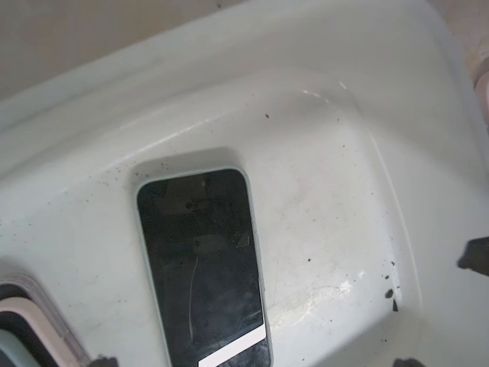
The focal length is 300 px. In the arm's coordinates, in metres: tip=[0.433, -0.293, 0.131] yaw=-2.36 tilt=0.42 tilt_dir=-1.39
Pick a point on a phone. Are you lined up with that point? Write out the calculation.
Phone: at (199, 234)
Spot straight below the gripper: (207, 256)
Error right in the picture ≈ -0.005 m
Error up in the picture ≈ 0.015 m
Picture right, in the arm's axes = (cos(yaw), sin(yaw)) = (cos(-2.36), sin(-2.36)) = (-0.710, -0.704)
Picture up, in the arm's axes = (-sin(yaw), cos(yaw)) = (0.704, -0.710)
Move = error right × picture right + error up × picture up = -0.005 × (-0.710, -0.704) + 0.015 × (0.704, -0.710) = (0.014, -0.007) m
Goal = tip + move = (0.433, -0.293) + (0.014, -0.007) = (0.447, -0.300) m
Length of the move = √(0.014² + (-0.007)²) = 0.016 m
Lined up (within 0.02 m)? 0.016 < 0.02, so yes
